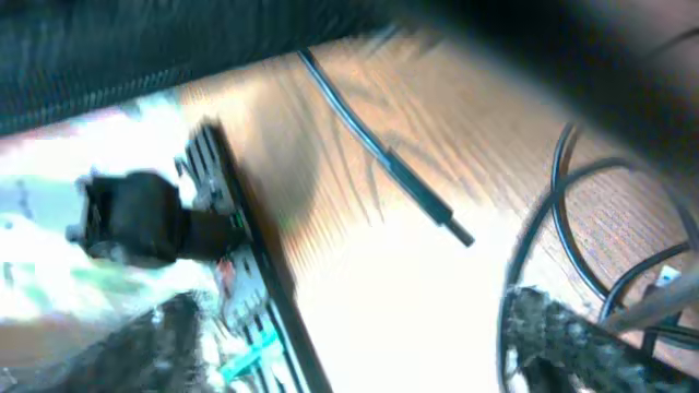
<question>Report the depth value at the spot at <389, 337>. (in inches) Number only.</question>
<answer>11.5</answer>
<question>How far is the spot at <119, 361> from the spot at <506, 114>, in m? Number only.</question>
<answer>0.285</answer>
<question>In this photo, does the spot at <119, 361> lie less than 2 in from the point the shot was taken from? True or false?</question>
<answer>false</answer>
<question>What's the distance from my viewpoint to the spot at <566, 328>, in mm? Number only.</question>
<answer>69</answer>
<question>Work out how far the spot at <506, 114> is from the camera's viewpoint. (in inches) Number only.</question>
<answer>10.9</answer>
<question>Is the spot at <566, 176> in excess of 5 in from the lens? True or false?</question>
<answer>true</answer>
